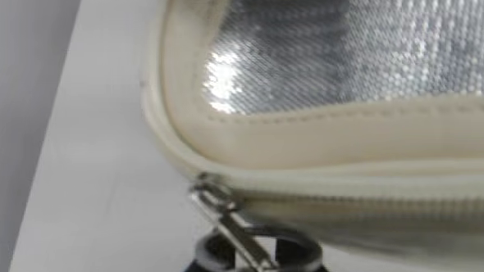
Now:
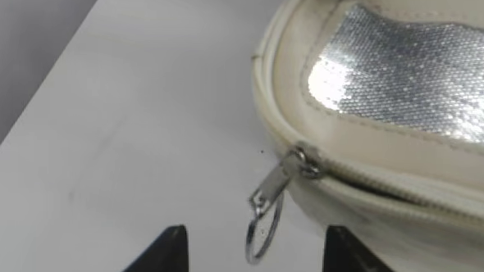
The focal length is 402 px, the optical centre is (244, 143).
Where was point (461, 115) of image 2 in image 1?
[386, 68]
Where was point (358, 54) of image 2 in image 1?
[253, 38]
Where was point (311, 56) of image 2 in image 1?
[199, 62]
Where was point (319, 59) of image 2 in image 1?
[212, 60]
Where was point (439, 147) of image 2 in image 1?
[368, 118]
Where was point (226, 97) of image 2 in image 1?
hidden
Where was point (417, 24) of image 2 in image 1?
out of view
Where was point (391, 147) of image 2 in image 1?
[311, 140]
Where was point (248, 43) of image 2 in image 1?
hidden
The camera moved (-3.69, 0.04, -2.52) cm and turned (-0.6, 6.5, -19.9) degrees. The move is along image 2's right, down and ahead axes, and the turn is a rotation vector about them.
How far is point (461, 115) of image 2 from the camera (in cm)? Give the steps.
Match in image 1: (386, 68)
Lens distortion: small
With the camera's turn undone = (386, 68) rotated by (0.6, -6.5, 19.9) degrees = (354, 110)
Disparity in x = 354 - 461 = -107 px
Pixels from centre = 354 - 244 = 110 px
Depth = (focal length · move right - pixels from centre · move ahead) / disparity = (402 · (-3.69) - 110 · (-2.52)) / (-107) = (-1483.38 - (-277.2)) / (-107) = -1206.18 / (-107) = 11.3 cm
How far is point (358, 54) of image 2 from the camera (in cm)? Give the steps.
Match in image 1: (253, 38)
Lens distortion: small
With the camera's turn undone = (253, 38) rotated by (0.6, -6.5, 19.9) degrees = (244, 35)
Disparity in x = 244 - 358 = -114 px
Pixels from centre = 244 - 244 = 0 px
Depth = (focal length · move right - pixels from centre · move ahead) / disparity = (402 · (-3.69) - 0 · (-2.52)) / (-114) = (-1483.38 - 0) / (-114) = -1483.38 / (-114) = 13.0 cm
